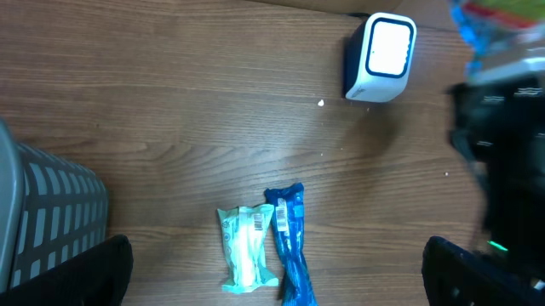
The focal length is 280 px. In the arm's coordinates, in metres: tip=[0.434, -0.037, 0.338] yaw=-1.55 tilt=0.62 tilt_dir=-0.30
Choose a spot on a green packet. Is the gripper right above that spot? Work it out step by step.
Green packet: pixel (244, 221)
Spot straight below the gripper: (222, 202)
Error right in the image ≈ 0.030 m
Error up in the image ≈ -0.026 m
Image right, in the arm's axes = (cos(yaw), sin(yaw)) = (cos(-1.55), sin(-1.55)) = (0.021, -1.000)
Image up, in the arm's axes = (-sin(yaw), cos(yaw)) = (1.000, 0.021)
Move = error right × image right + error up × image up = 0.030 × (0.021, -1.000) + (-0.026) × (1.000, 0.021) = (-0.025, -0.031) m
Target = tip + move = (0.434, -0.037) + (-0.025, -0.031) = (0.409, -0.068) m
Length of the move = √((-0.025)² + (-0.031)²) = 0.040 m
Lined up (within 0.02 m)? 0.040 ≥ 0.02, so no
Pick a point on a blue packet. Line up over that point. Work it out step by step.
Blue packet: pixel (284, 198)
Spot straight below the gripper: (222, 202)
Error right in the image ≈ 0.092 m
Error up in the image ≈ 0.007 m
Image right, in the arm's axes = (cos(yaw), sin(yaw)) = (cos(-1.55), sin(-1.55)) = (0.021, -1.000)
Image up, in the arm's axes = (-sin(yaw), cos(yaw)) = (1.000, 0.021)
Move = error right × image right + error up × image up = 0.092 × (0.021, -1.000) + 0.007 × (1.000, 0.021) = (0.009, -0.092) m
Target = tip + move = (0.434, -0.037) + (0.009, -0.092) = (0.443, -0.129) m
Length of the move = √(0.009² + (-0.092)²) = 0.092 m
Lined up to begin with (within 0.02 m)? 0.092 ≥ 0.02, so no
